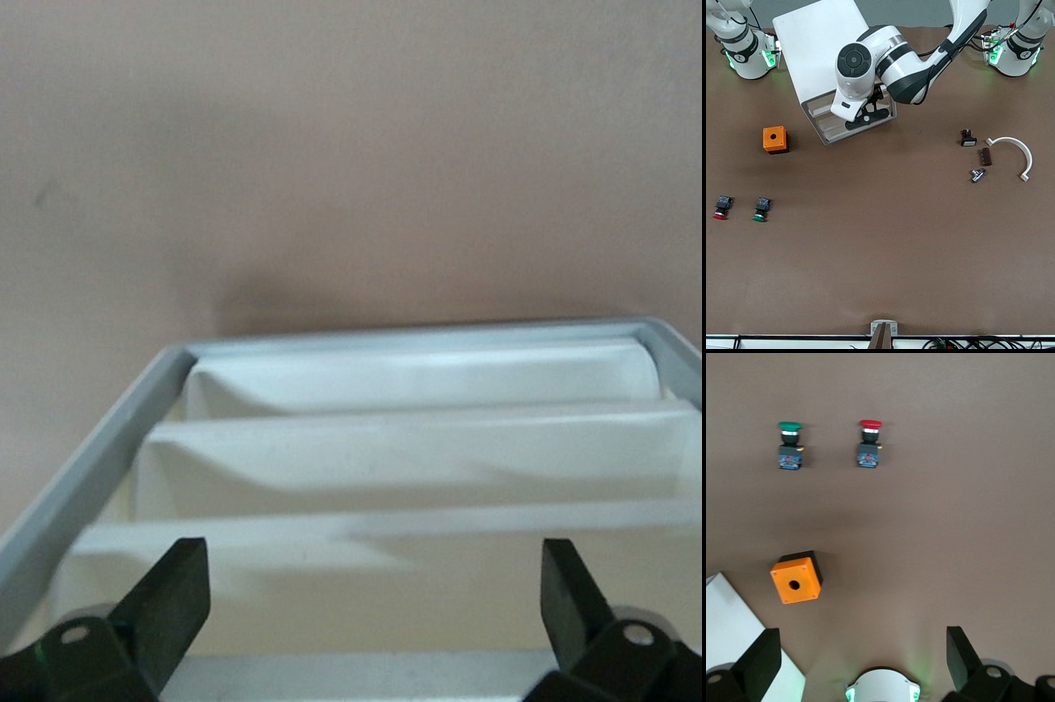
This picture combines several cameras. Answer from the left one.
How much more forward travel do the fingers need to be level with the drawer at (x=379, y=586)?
about 34 millimetres

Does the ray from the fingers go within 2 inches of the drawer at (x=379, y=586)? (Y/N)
Y

